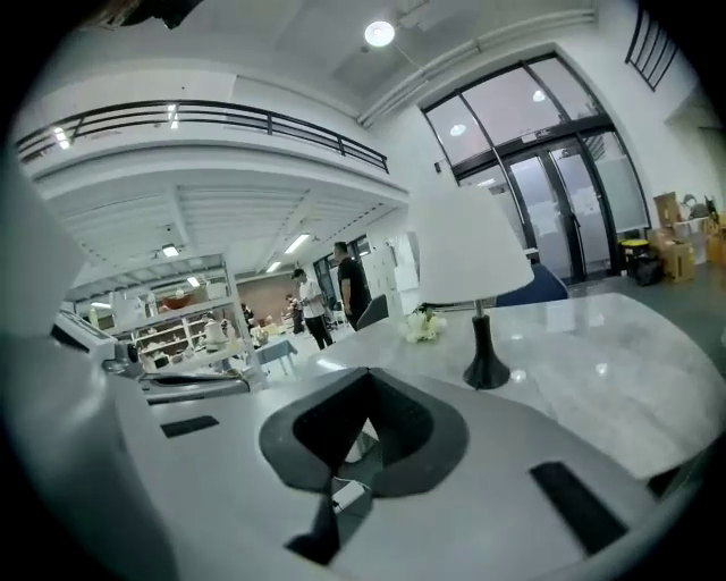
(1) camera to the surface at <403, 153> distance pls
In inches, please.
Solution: Roughly 126.1in.
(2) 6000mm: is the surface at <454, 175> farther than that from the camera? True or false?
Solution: False
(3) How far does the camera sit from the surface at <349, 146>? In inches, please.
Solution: Looks like 106.2in.
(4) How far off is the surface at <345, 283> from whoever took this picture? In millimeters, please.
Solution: 2274mm or so.
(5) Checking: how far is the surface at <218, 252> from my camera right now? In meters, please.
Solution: Maybe 1.175m.
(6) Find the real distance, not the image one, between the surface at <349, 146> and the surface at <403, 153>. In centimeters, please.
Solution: Close to 125.9cm.
